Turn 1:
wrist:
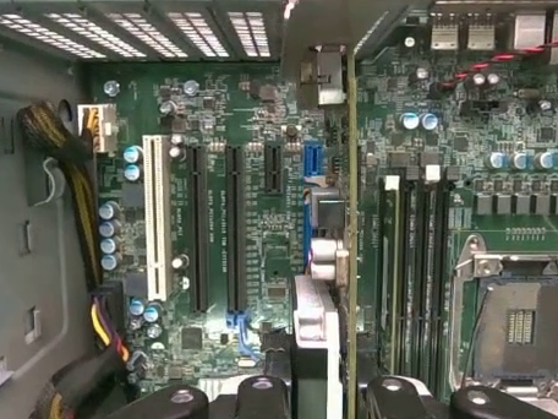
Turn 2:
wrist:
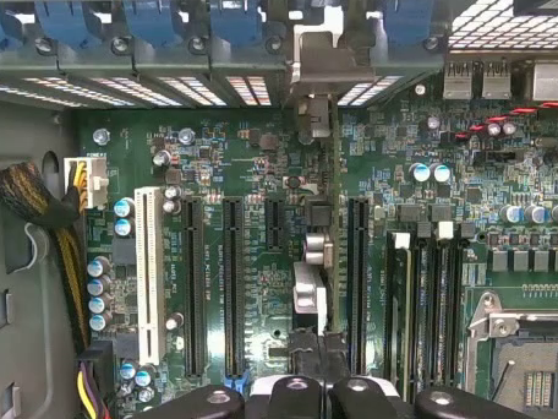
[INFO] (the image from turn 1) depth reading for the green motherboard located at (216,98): 25.3 centimetres
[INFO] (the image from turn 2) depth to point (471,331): 24.0 centimetres
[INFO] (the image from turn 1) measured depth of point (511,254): 25.9 centimetres
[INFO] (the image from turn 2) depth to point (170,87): 16.4 centimetres
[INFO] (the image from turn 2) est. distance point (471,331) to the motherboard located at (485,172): 8.0 centimetres
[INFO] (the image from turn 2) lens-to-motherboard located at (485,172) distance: 23.6 centimetres
